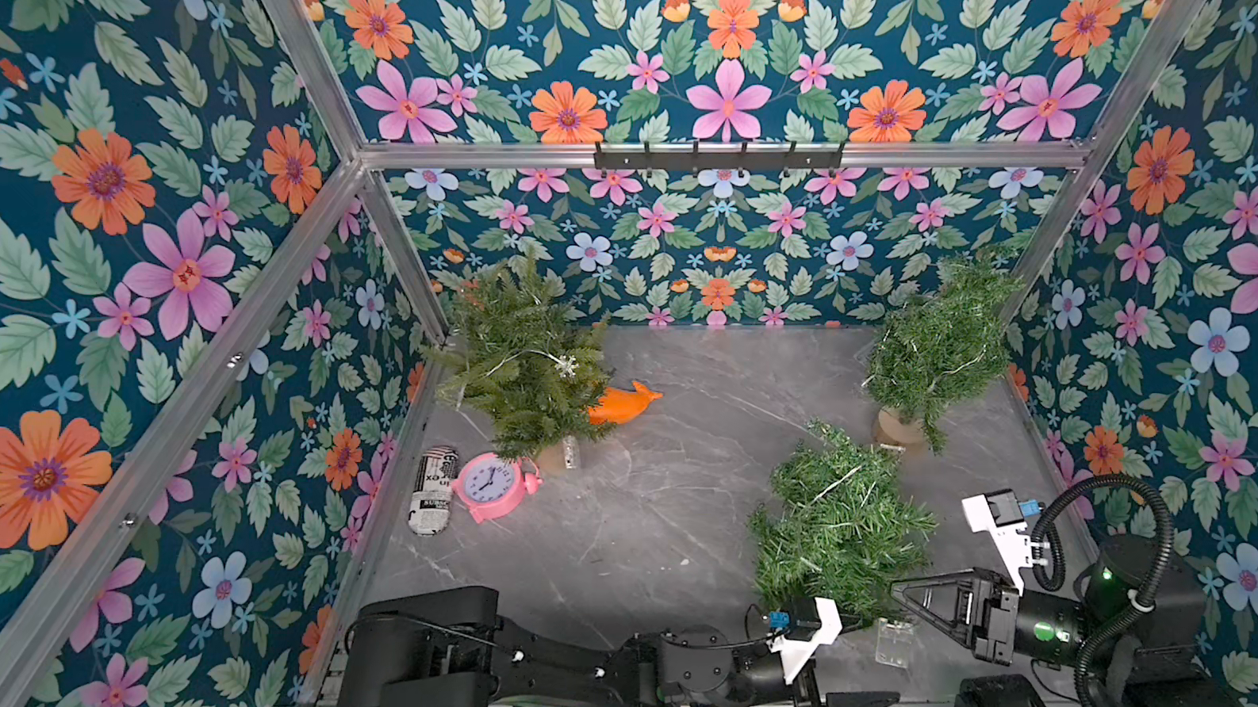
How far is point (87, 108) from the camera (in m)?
0.550
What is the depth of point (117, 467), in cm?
57.1
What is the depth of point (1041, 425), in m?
1.124
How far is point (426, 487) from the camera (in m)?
0.953
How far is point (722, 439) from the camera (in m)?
1.061
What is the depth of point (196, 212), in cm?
67.1
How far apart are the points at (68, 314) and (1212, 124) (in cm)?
129.9
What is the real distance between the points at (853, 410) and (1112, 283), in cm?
45.3
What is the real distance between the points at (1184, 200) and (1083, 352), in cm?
28.6
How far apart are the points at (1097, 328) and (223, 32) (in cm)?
132.0
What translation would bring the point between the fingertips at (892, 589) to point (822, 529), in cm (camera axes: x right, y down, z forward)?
-5.5, -4.4, 5.6
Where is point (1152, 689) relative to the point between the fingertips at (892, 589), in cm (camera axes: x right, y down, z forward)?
15.2, 3.2, -12.3
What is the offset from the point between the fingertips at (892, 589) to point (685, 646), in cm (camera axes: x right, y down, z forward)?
-20.0, 4.3, -2.6
